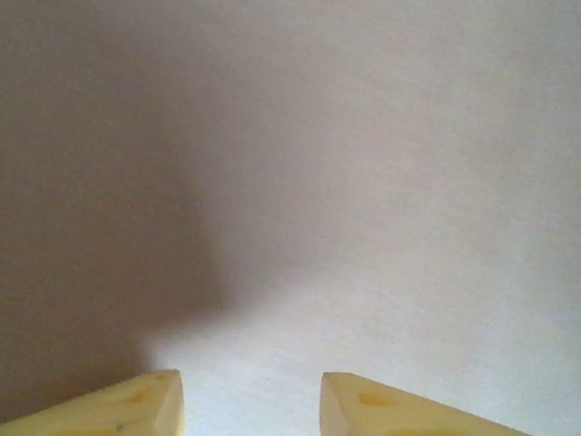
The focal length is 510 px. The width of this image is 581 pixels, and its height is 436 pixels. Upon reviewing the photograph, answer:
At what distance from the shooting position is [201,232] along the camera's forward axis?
11.8cm

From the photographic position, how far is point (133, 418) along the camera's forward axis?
7.1 centimetres

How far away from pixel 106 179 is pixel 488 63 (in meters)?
0.129

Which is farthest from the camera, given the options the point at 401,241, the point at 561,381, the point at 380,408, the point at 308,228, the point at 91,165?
the point at 561,381

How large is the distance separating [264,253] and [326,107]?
0.041 m

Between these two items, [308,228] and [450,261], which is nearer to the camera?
[308,228]

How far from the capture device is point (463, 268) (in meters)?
0.181

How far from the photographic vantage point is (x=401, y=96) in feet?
0.487

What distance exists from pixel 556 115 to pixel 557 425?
143 millimetres

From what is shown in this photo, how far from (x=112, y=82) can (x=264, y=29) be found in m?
0.039

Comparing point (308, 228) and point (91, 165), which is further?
point (308, 228)

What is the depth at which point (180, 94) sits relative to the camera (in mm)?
109

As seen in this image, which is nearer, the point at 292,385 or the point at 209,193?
the point at 209,193

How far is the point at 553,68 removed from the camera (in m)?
0.190

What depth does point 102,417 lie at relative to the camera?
0.071 m

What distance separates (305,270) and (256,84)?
0.168 ft

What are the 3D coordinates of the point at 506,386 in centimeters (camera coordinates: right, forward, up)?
(8.7, 21.2, -6.8)

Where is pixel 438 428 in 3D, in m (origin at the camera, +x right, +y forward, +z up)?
(0.021, 0.074, -0.030)

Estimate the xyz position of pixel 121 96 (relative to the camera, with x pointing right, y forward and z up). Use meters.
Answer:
(-0.035, 0.102, 0.025)

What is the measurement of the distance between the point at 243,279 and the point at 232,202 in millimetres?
21

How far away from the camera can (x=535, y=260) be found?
207 mm

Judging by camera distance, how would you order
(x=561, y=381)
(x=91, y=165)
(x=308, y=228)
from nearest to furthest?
1. (x=91, y=165)
2. (x=308, y=228)
3. (x=561, y=381)

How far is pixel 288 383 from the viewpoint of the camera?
143 millimetres
